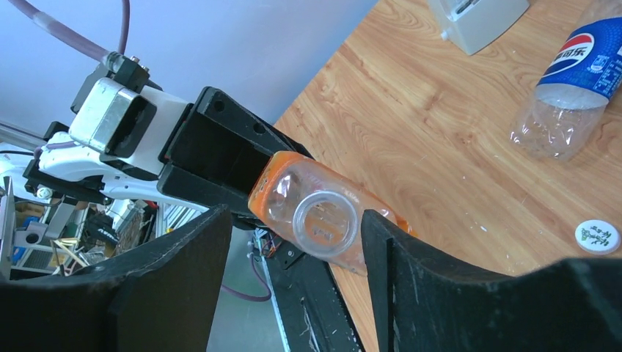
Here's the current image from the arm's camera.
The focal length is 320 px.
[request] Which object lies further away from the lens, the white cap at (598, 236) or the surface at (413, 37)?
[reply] The surface at (413, 37)
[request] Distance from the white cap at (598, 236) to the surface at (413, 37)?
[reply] Approx. 417mm
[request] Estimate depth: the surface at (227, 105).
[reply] Approx. 223mm
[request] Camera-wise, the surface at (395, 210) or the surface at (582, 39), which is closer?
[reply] The surface at (582, 39)
